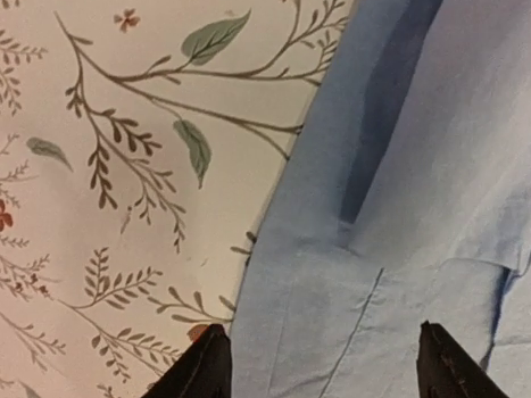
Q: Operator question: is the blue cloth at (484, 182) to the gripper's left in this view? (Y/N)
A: N
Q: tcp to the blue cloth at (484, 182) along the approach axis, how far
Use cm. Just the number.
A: 5.1
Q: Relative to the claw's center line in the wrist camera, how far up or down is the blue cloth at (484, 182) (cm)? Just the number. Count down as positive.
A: -1.9
